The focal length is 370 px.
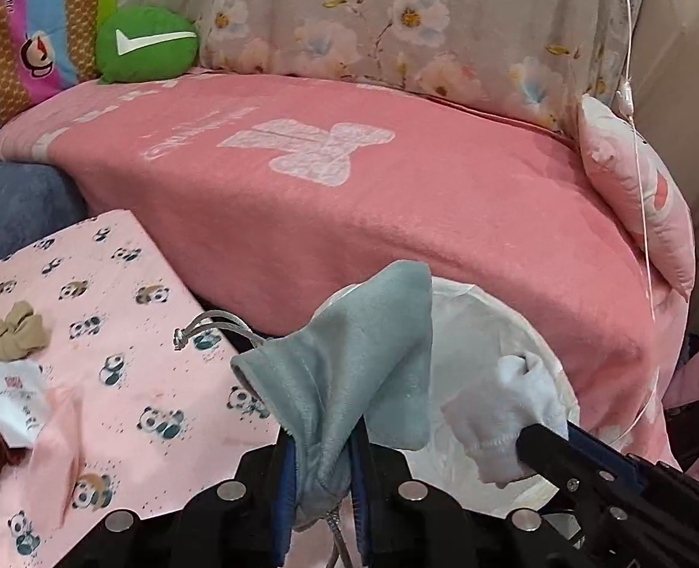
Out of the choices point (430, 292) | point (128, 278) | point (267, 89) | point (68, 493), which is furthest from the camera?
point (267, 89)

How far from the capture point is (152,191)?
0.484 m

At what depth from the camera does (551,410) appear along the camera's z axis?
0.137 m

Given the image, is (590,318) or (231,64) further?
(231,64)

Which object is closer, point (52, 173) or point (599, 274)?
point (599, 274)

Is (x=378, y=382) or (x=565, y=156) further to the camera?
(x=565, y=156)

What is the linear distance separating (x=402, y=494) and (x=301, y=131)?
592 millimetres

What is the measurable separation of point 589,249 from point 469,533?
51.0 centimetres

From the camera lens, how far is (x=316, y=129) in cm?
59.2

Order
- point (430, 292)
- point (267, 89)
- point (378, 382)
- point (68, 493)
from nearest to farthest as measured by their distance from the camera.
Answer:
1. point (378, 382)
2. point (430, 292)
3. point (68, 493)
4. point (267, 89)

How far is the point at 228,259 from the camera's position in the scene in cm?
50.0

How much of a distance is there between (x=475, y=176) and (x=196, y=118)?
1.625 feet

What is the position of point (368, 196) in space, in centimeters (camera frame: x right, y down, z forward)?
(2.3, -10.4, 43.3)

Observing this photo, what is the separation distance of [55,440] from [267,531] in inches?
8.65

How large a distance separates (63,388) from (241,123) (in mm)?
518

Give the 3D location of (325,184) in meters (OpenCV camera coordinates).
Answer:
(-0.028, -0.120, 0.437)

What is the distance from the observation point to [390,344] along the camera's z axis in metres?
0.119

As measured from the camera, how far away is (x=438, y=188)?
0.482 meters

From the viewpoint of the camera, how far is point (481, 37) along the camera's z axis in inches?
28.56

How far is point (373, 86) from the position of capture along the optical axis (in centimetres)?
92.6

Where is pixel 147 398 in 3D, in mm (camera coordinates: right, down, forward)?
(-152, 83, 240)

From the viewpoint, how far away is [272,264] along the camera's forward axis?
0.473m

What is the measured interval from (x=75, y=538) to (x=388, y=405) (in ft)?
0.734
